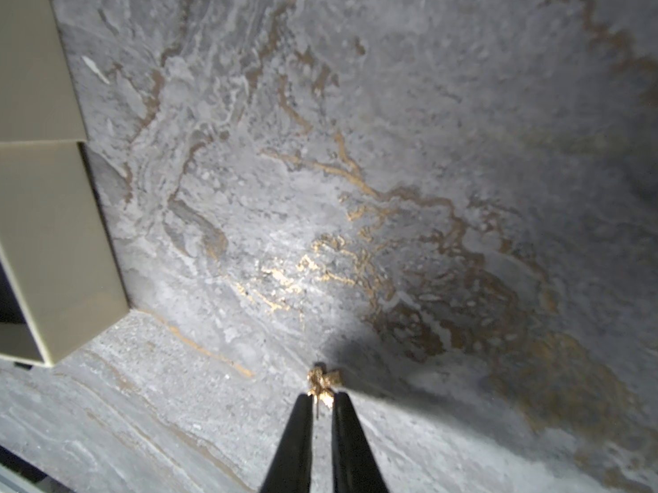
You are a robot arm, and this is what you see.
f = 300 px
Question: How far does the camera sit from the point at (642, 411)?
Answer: 83 mm

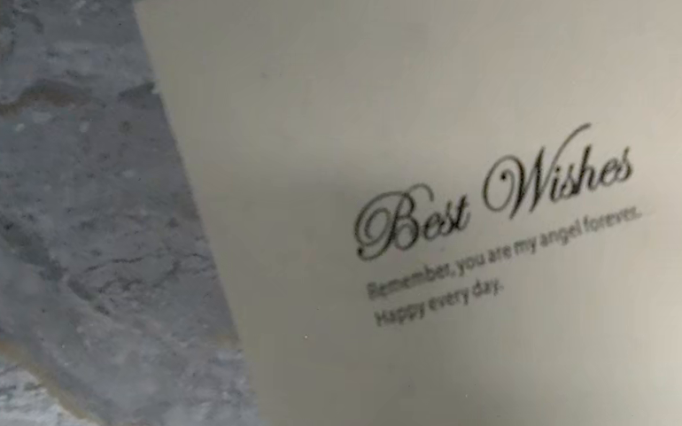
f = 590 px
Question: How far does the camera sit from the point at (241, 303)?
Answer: 88 mm

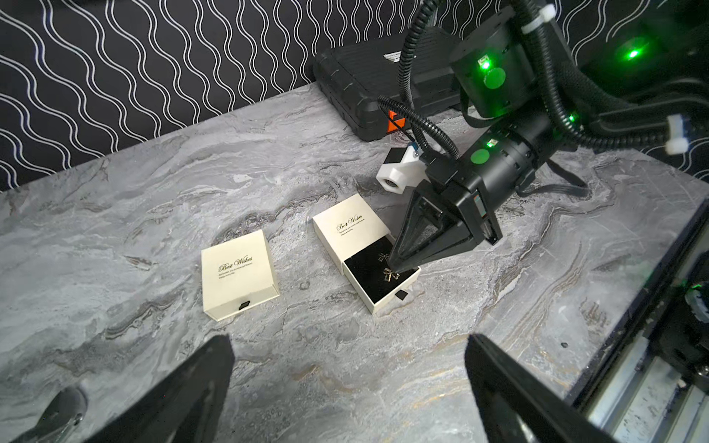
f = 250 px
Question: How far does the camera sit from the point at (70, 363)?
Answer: 276 mm

